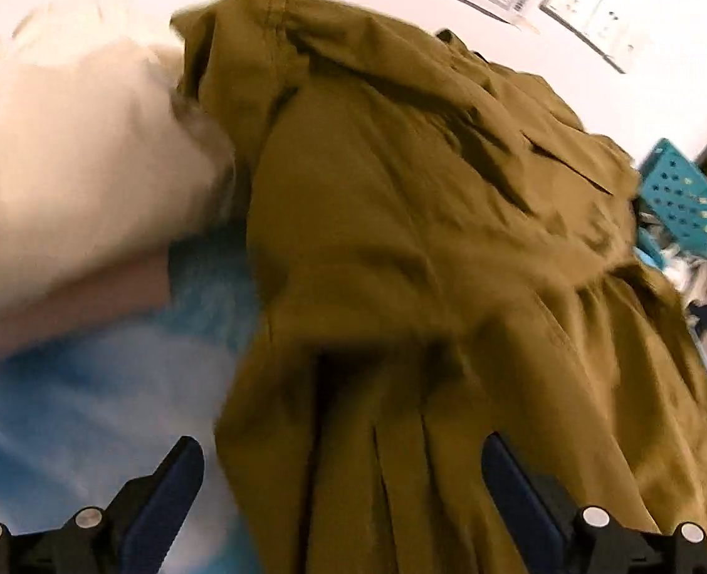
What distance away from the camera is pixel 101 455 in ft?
0.377

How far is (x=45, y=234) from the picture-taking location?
10.2 cm

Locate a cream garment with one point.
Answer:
(25, 167)

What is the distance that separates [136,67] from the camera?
0.486 feet

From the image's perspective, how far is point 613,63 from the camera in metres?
0.430

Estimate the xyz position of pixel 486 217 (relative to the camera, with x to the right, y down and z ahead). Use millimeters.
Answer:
(71, -39, 197)

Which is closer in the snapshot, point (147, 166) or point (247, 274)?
point (147, 166)

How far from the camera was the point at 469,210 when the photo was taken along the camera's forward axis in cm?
19.2

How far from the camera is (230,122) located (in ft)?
0.492

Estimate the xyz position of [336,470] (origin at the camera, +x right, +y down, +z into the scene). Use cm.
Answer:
(-0.6, 6.5, 12.6)

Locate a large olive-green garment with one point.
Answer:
(434, 292)

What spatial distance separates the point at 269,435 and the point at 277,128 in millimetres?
125

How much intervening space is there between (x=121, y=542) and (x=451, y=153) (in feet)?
0.696

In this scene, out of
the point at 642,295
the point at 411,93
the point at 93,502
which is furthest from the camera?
the point at 642,295

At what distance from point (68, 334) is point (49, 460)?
2.11 inches

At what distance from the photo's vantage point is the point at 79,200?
111 mm

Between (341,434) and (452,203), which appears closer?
(341,434)

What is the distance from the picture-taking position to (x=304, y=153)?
0.503ft

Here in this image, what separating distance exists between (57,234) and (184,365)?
77mm
